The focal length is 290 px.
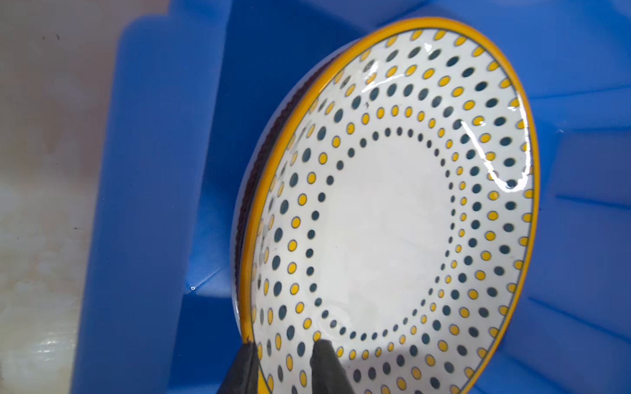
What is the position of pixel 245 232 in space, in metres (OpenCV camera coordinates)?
(-0.026, 0.012, 0.102)

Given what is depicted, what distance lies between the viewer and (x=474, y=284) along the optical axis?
0.720 ft

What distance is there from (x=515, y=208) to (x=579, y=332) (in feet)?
0.514

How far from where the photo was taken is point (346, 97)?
142 millimetres

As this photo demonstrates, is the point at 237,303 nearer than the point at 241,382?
No

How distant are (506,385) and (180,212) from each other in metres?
0.316

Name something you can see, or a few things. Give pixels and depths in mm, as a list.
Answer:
- dotted-rim plate [389, 227]: 191 mm

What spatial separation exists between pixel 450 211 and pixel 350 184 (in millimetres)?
89

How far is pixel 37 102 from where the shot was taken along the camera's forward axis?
0.368 feet

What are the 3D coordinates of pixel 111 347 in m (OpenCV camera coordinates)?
(-0.044, 0.030, 0.058)

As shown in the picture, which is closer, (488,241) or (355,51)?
(355,51)

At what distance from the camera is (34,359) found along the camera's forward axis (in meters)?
0.126

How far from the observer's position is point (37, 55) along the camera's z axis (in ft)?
0.361

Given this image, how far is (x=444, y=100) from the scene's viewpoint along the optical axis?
17.9 centimetres

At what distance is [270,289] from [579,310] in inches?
11.59

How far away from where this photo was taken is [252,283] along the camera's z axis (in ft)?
0.330

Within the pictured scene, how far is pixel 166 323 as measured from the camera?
0.063m

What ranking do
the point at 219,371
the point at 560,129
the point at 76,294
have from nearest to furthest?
1. the point at 76,294
2. the point at 219,371
3. the point at 560,129
